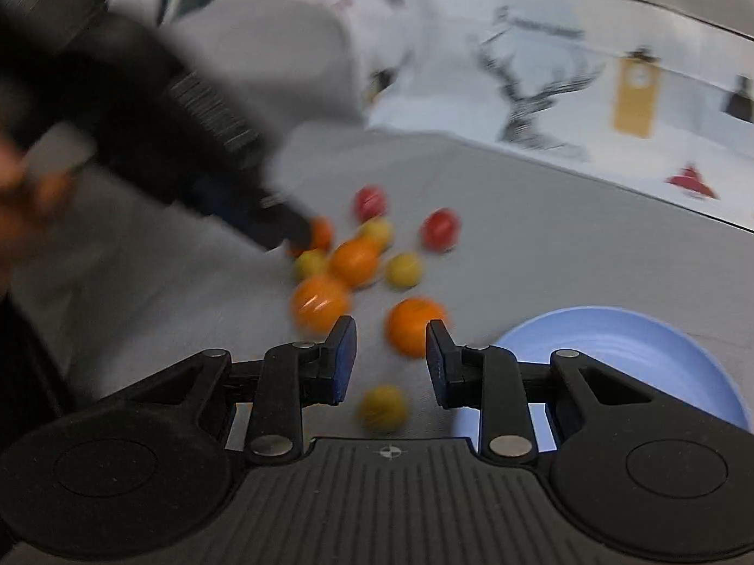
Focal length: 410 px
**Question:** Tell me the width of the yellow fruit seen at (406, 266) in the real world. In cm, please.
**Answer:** 2.6 cm

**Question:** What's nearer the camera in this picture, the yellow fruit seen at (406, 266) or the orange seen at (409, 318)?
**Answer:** the orange

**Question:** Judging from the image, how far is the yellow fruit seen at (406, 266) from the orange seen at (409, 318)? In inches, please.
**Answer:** 2.2 in

